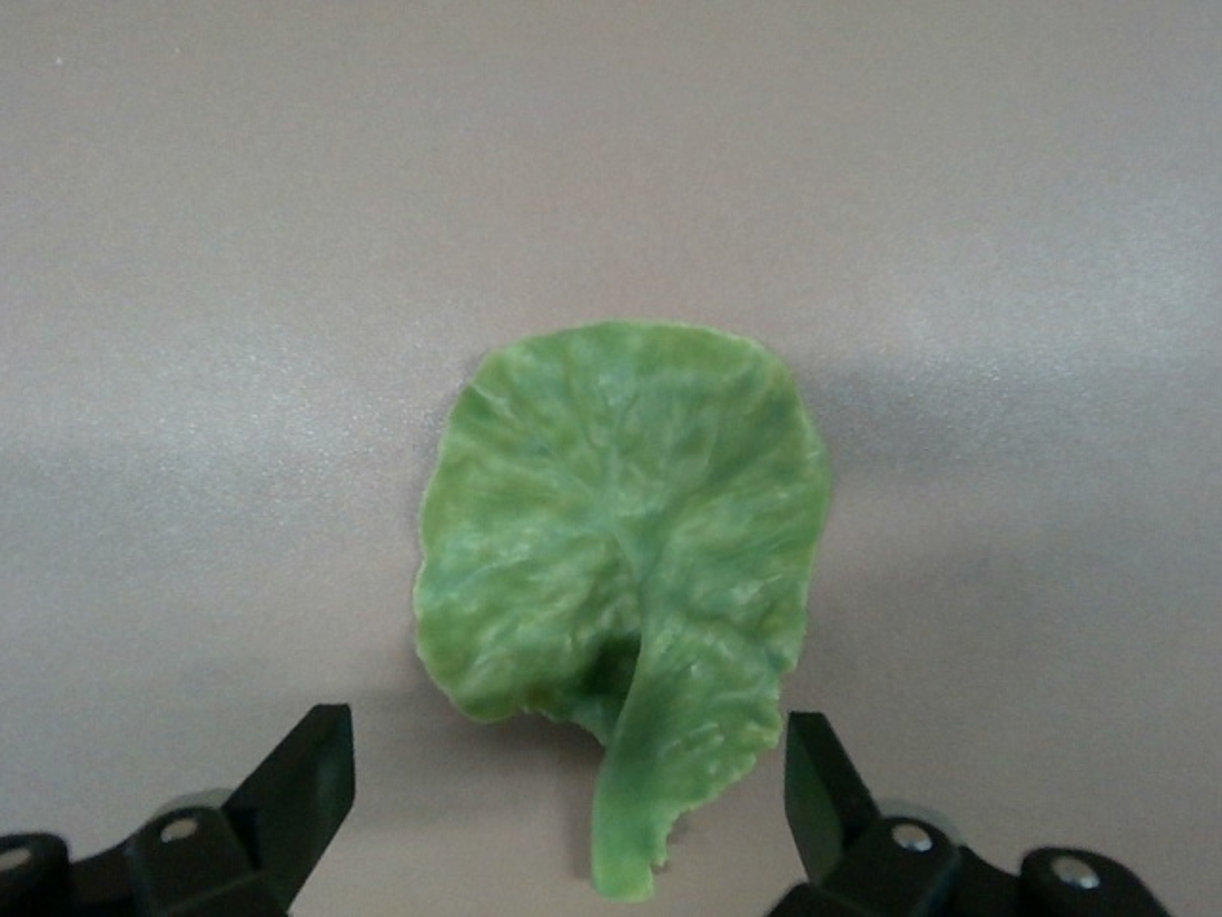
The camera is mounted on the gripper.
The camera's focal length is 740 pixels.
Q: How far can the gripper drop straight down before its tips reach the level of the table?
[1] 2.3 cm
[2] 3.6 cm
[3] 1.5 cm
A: [2] 3.6 cm
